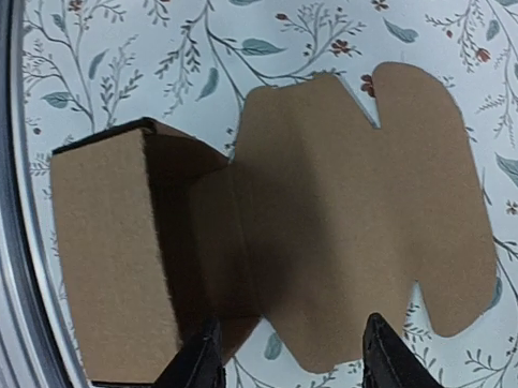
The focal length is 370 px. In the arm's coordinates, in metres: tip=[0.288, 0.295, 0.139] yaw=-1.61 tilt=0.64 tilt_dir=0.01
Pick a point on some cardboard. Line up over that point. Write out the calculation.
Cardboard: at (311, 234)
Spot straight below the gripper: (299, 270)
Gap right in the picture ~ 0.008 m
Gap up in the picture ~ 0.023 m
Picture right, in the arm's axes = (cos(yaw), sin(yaw)) = (cos(-1.61), sin(-1.61)) = (-0.039, -0.999)
Picture up, in the arm's axes = (-sin(yaw), cos(yaw)) = (0.999, -0.039)
Move = gap right * picture right + gap up * picture up = 0.008 * (-0.039, -0.999) + 0.023 * (0.999, -0.039) = (0.023, -0.009) m
New position = tip + move = (0.288, 0.295) + (0.023, -0.009) = (0.311, 0.286) m
Length of the move = sqrt(0.023**2 + (-0.009)**2) = 0.025 m
Already lined up (within 0.02 m)? 0.025 >= 0.02, so no
